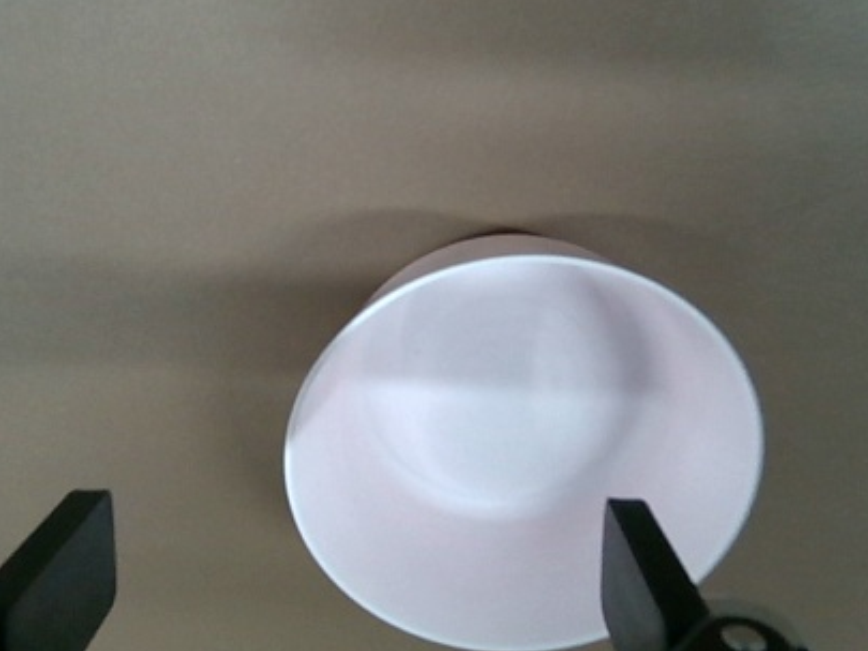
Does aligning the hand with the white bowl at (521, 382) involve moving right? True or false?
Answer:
true
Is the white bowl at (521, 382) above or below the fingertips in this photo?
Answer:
above
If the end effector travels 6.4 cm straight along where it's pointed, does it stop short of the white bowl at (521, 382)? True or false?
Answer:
true
